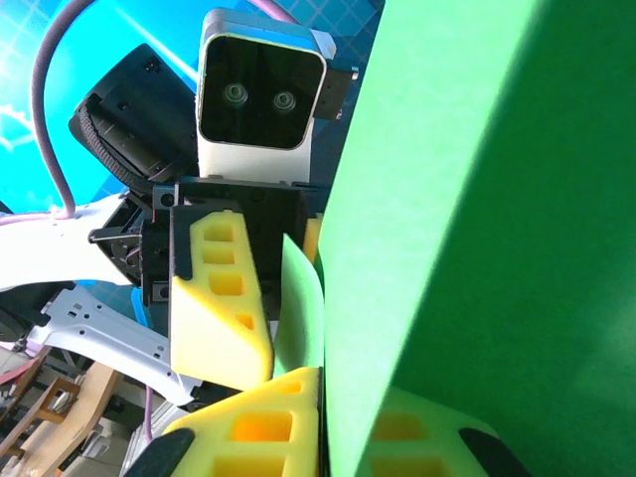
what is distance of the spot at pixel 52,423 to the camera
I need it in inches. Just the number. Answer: 72.9
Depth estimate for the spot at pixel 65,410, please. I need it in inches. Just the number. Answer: 71.7
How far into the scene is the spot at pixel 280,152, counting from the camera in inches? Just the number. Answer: 6.6
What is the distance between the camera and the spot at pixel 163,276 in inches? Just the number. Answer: 7.0
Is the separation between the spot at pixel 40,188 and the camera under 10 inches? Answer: No.
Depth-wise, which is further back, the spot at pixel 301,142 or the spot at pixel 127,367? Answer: spot at pixel 127,367
